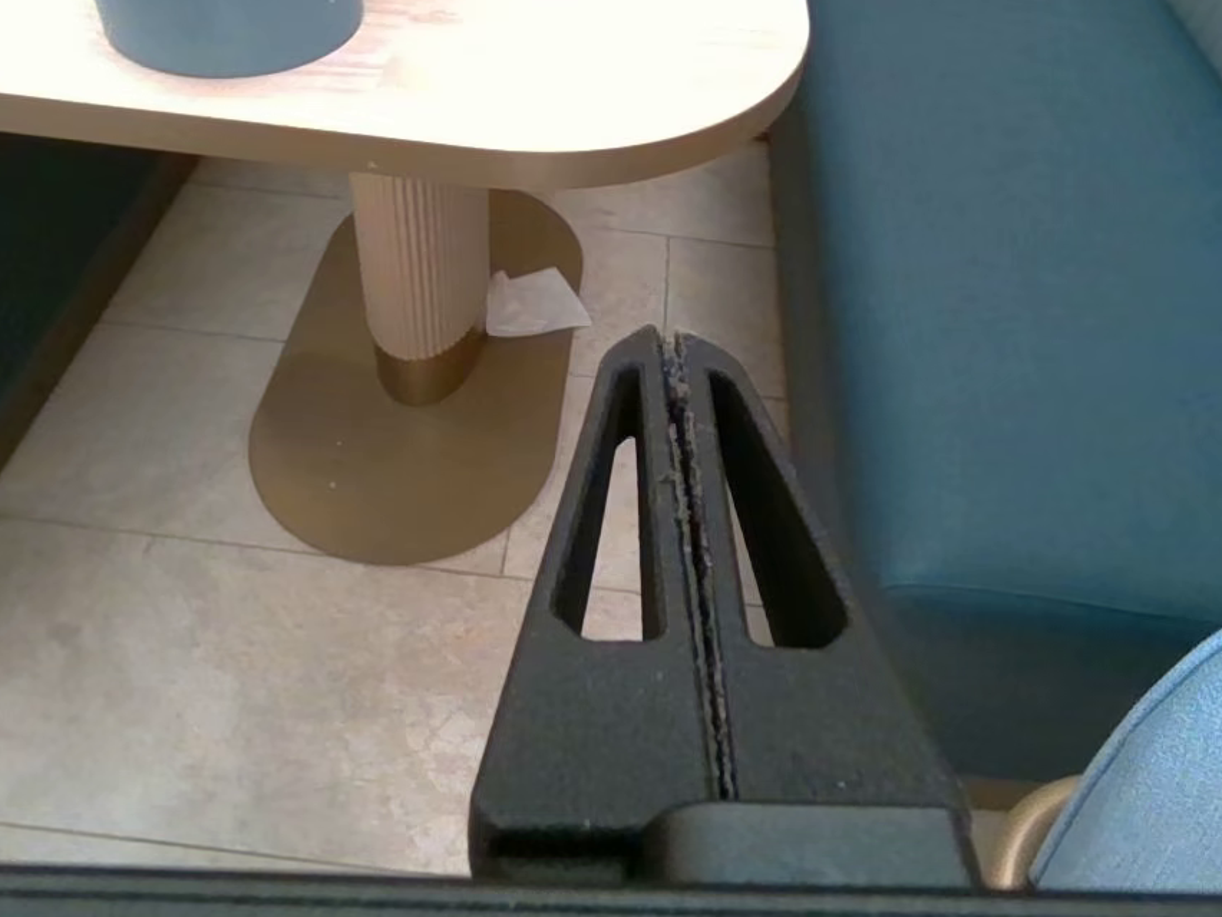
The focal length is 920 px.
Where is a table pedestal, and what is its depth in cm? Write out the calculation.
Pixel: (402, 441)
Edge pixels: (283, 351), (562, 398)
Apparent size = √((562 - 283)² + (398 - 351)²) = 283 px
True size ≈ 38.1 cm
Depth = focal length · true size / apparent size = 920 · 38.1 / 283 = 123.9 cm
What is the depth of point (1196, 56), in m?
1.065
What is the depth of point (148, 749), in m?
0.903
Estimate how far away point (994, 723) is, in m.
0.737
